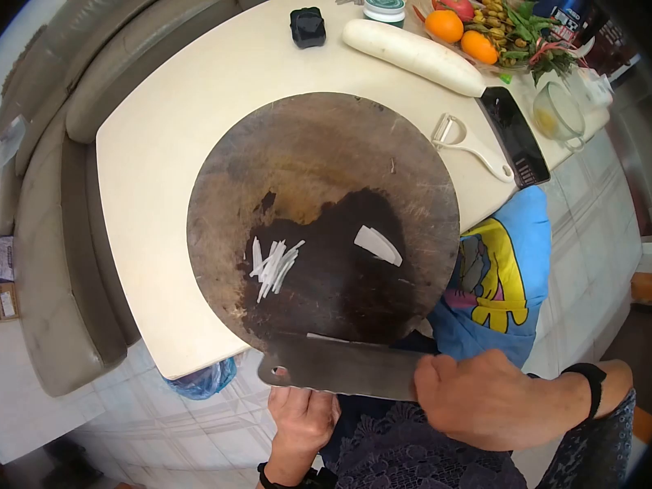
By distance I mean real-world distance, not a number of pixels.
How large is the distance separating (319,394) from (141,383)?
1197 millimetres

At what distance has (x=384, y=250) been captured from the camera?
0.795 ft

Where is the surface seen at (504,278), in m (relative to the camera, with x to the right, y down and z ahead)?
(0.233, 0.041, 0.263)

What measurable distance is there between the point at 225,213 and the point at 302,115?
14.3cm

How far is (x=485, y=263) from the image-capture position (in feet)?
1.010

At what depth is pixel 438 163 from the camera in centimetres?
24.4

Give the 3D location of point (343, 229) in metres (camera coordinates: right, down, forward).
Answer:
(0.018, -0.015, 0.254)

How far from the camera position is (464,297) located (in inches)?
13.56

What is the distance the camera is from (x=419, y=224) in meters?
0.244

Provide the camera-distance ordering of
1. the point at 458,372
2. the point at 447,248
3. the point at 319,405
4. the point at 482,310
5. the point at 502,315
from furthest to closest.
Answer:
the point at 482,310 → the point at 502,315 → the point at 447,248 → the point at 319,405 → the point at 458,372

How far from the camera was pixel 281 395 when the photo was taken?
202 mm

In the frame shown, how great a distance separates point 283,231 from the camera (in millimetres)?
258

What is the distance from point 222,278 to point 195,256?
0.044m

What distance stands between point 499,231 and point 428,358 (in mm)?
197

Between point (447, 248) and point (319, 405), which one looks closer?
point (319, 405)

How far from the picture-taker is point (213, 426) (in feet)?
2.565

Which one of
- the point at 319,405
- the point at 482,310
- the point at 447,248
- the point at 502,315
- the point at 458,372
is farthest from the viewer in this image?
the point at 482,310

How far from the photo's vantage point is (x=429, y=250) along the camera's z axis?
241mm

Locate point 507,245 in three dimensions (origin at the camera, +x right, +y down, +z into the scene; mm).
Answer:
(231, -2, 257)

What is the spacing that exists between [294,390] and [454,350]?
0.269 m

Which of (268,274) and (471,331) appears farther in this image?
(471,331)

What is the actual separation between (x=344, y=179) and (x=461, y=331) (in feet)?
0.922
